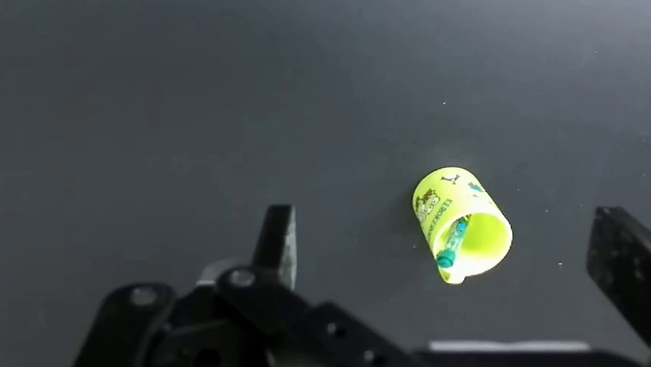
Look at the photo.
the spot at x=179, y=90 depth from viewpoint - 0.562 metres
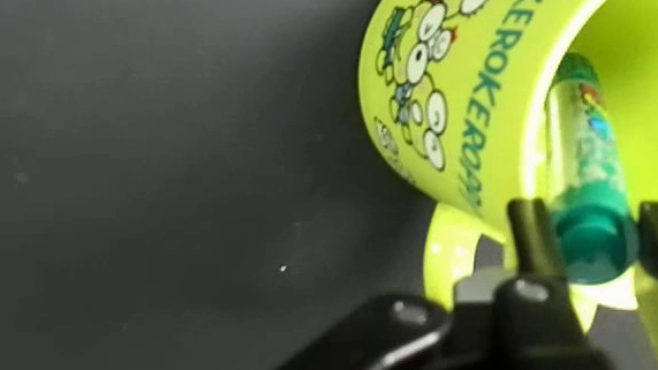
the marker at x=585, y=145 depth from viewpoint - 0.172 metres
